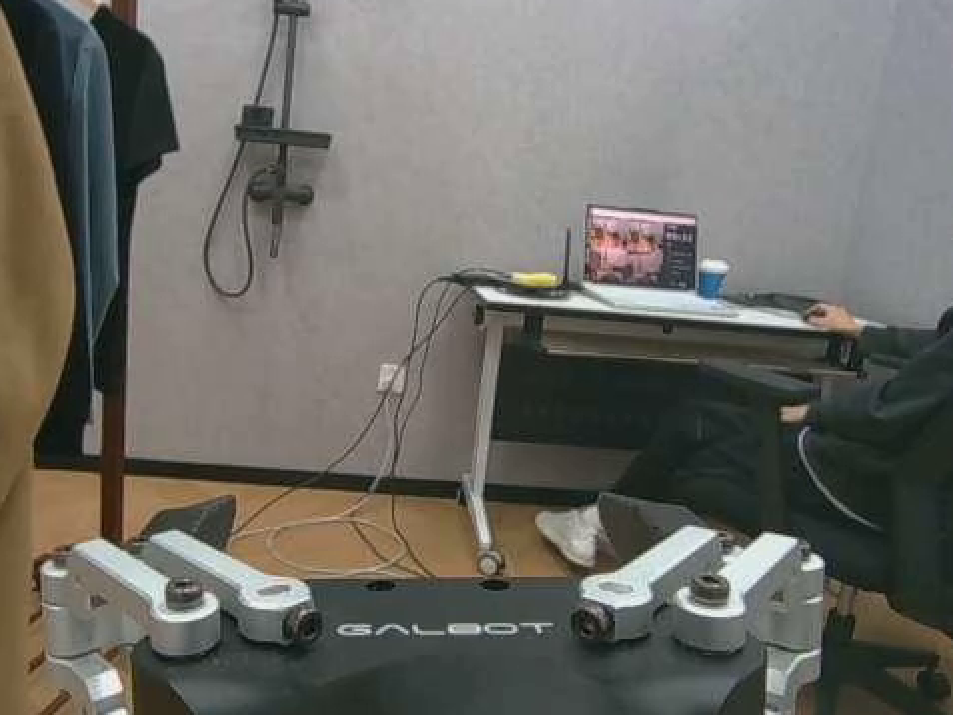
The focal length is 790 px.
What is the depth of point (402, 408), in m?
2.49
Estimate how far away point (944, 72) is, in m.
2.12
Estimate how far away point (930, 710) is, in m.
1.50
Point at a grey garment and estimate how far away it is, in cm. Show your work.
Pixel: (92, 170)
Edges: (65, 6), (110, 298)
Apparent size = sqrt((110 - 65)^2 + (298 - 6)^2) = 295 px
Real size ≈ 41.4 cm
Depth = focal length * real size / apparent size = 790 * 41.4 / 295 = 110.9 cm
